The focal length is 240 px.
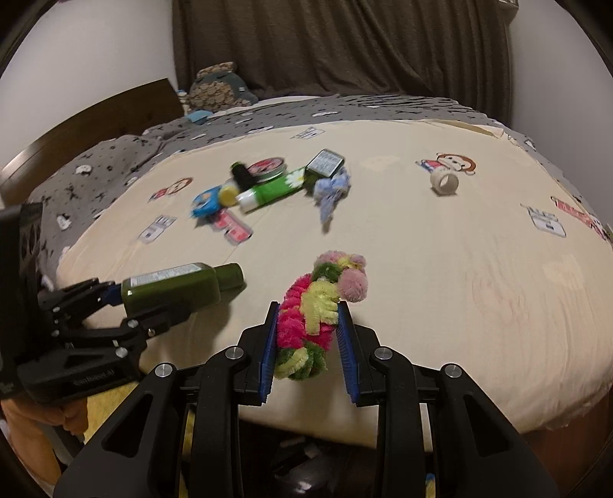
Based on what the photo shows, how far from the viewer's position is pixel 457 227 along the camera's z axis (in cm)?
21.6

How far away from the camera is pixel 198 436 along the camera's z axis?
41 mm

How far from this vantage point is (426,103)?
0.82 metres

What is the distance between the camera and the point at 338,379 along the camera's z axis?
0.464ft

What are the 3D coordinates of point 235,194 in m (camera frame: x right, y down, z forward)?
(-0.099, -0.082, 0.319)

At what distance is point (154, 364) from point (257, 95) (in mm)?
1832

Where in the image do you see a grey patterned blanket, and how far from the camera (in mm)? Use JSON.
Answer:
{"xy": [115, 161], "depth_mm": 717}

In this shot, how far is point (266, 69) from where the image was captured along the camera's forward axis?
1311mm

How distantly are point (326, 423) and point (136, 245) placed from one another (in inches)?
14.27

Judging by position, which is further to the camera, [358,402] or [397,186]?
[397,186]

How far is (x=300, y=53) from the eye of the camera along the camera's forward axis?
3.821ft

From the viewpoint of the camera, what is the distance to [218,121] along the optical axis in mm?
1087

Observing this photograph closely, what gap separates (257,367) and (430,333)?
0.13 meters

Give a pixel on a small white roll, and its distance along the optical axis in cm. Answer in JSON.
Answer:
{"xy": [444, 182], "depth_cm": 25.5}

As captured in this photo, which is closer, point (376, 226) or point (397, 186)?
point (376, 226)

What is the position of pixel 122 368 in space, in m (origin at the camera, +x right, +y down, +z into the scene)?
(-0.090, 0.057, 0.079)

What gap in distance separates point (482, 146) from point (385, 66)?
3.874 ft

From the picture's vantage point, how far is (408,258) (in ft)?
0.66

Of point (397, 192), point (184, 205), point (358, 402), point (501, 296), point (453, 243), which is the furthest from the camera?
point (184, 205)
